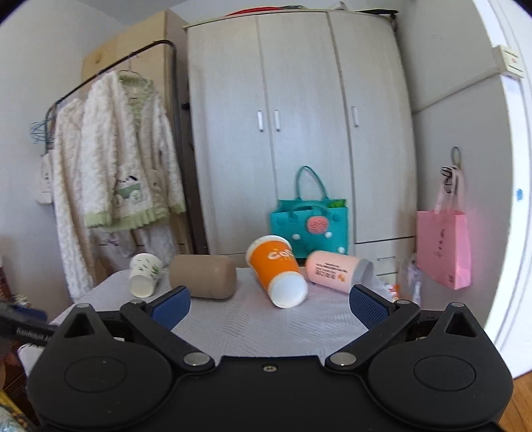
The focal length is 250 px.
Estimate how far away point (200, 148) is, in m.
1.062
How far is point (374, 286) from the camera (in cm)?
40.1
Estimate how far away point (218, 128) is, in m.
1.036
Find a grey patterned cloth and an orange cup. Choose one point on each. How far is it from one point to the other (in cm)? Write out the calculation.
Grey patterned cloth: at (241, 326), depth ≈ 33.5 cm
Orange cup: at (268, 255), depth ≈ 41.8 cm
Difference across the image ≈ 10.2 cm
Depth difference = 41.8 - 33.5 = 8.3 cm
Distance = √(difference across the image² + depth difference²) = √(10.2² + 8.3²) = 13.2 cm
